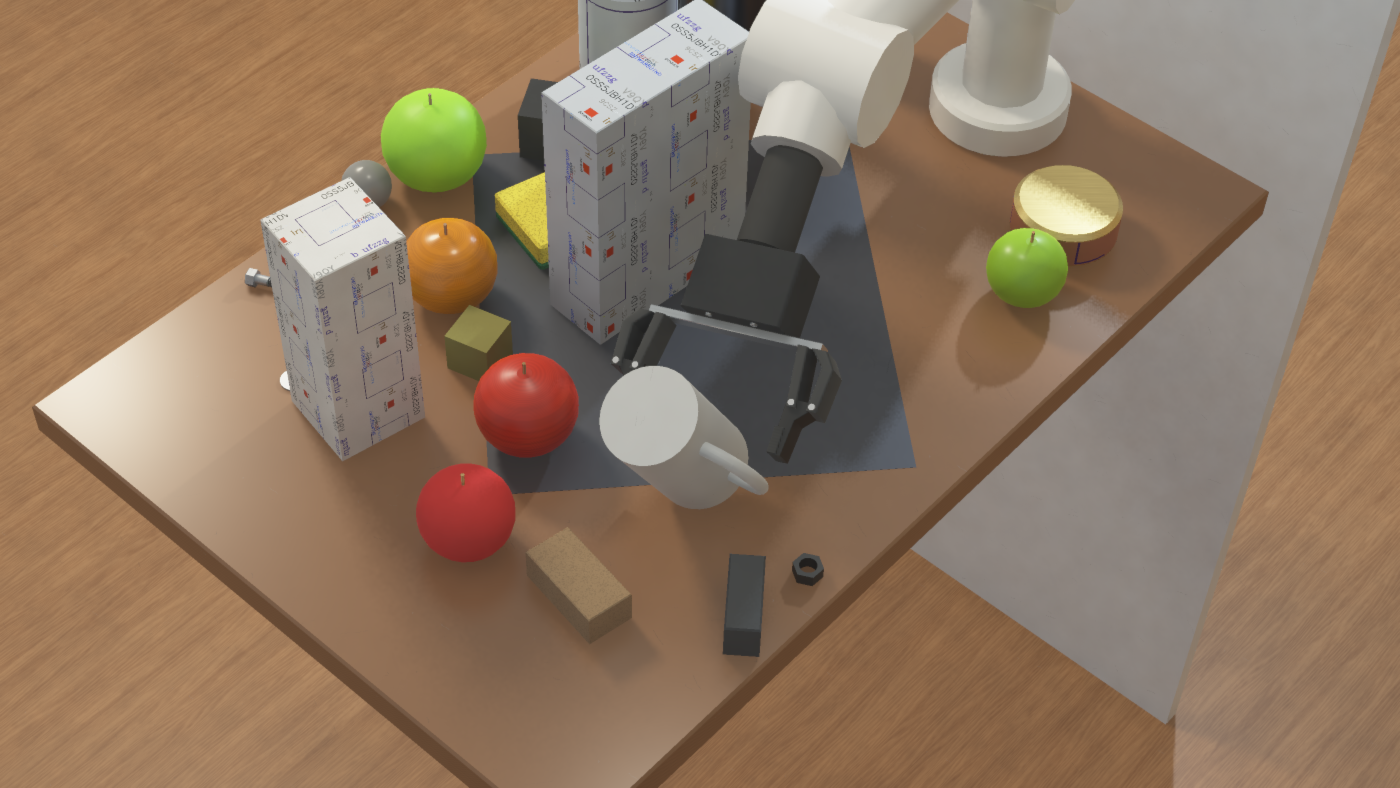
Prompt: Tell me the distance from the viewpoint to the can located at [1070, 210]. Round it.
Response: The can located at [1070, 210] sits about 1.8 m away.

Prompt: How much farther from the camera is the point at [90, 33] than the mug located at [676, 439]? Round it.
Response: Around 1.8 m deeper.

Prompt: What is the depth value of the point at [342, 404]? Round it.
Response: It's about 1.6 m away.

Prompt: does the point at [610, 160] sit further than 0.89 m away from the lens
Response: Yes

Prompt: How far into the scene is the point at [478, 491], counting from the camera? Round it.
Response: The point at [478, 491] sits about 1.6 m away.

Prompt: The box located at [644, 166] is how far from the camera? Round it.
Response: Roughly 1.6 m from the viewpoint.

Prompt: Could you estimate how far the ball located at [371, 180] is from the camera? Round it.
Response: About 1.8 m.

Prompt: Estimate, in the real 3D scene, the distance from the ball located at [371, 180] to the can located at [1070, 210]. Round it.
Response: approx 0.5 m

